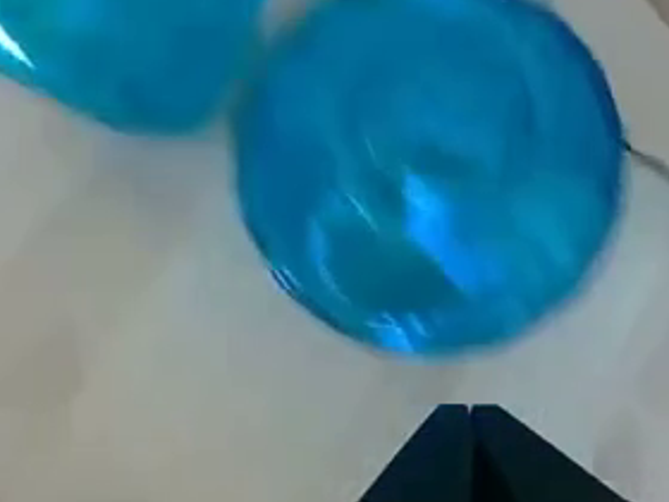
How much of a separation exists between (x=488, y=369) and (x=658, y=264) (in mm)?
53

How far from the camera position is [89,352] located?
0.688 feet

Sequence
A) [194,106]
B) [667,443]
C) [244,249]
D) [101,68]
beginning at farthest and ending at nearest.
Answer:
[667,443] → [244,249] → [194,106] → [101,68]

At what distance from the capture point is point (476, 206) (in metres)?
0.134

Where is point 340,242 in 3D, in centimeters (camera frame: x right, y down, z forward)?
(0.1, -0.1, 13.8)

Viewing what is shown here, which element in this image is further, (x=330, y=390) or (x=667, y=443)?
(x=667, y=443)

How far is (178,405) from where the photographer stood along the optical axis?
0.675 feet

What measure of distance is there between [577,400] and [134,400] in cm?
11.6

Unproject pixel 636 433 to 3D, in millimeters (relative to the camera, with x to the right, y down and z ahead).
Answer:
(96, 58, 235)

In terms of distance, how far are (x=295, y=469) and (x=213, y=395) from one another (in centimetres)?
2.9

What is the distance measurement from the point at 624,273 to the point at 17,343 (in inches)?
6.38

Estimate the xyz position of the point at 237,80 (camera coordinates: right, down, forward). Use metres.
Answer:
(-0.025, -0.046, 0.215)

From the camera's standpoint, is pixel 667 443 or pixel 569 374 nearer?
pixel 569 374

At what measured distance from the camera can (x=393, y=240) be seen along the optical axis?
0.137 m

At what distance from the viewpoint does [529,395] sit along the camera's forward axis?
0.650 feet

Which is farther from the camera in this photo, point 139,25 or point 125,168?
point 125,168

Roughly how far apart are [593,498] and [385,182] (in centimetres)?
7.5

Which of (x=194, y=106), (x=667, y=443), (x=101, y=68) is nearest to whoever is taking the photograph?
(x=101, y=68)

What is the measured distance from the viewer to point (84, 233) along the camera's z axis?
21.4 centimetres

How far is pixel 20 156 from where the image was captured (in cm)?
21.8

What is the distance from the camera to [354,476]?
19.9 cm

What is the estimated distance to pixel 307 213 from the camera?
14.0cm

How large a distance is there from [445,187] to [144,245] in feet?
0.341
